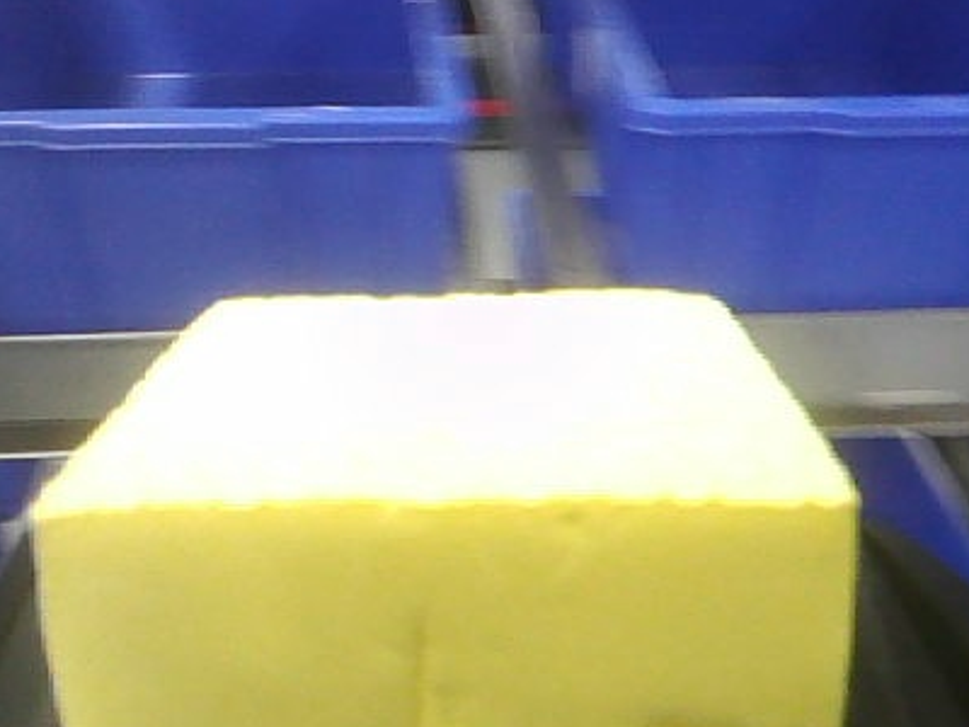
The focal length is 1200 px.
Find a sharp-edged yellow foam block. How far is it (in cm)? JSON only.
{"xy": [446, 602], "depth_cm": 7.8}
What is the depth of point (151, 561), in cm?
7.6
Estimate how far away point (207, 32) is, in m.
1.120
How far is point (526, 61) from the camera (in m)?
1.185
